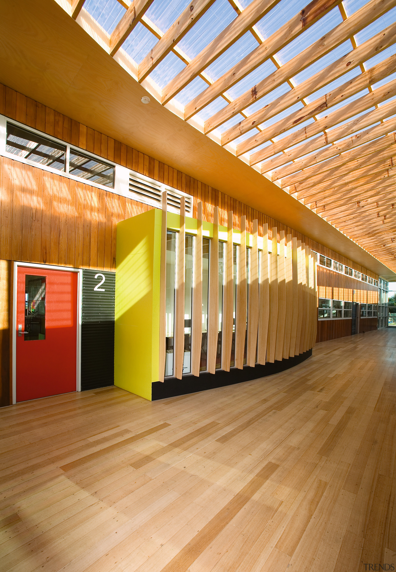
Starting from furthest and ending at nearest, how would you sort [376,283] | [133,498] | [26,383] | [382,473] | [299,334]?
1. [376,283]
2. [299,334]
3. [26,383]
4. [382,473]
5. [133,498]

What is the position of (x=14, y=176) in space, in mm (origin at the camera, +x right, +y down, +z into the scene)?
(-2867, -1717, 4438)

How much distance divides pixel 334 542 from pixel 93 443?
2500 mm

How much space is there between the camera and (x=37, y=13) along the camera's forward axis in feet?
10.7

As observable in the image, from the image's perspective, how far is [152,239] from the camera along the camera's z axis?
15.7 ft

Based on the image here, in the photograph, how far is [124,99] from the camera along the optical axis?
4.61 metres

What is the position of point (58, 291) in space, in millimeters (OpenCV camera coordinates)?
(-2466, 97, 5027)

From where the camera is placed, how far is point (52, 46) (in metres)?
3.70

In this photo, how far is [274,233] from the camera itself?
6.95 meters

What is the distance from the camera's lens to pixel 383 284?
1152 inches

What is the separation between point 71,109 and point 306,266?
23.3ft

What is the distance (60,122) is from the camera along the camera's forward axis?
500 cm

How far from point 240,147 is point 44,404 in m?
5.99

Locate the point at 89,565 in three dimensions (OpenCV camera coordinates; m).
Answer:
(-0.66, 1.70, 1.72)

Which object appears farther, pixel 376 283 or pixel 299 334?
pixel 376 283

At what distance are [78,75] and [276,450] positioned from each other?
5.69m

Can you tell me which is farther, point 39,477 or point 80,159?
point 80,159

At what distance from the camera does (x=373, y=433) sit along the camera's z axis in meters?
3.68

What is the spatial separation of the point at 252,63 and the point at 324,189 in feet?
14.8

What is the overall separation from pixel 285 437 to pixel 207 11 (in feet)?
17.3

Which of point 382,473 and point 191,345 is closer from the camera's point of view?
point 382,473

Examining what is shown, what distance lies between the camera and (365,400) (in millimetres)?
5035

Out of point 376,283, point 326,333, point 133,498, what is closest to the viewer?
point 133,498
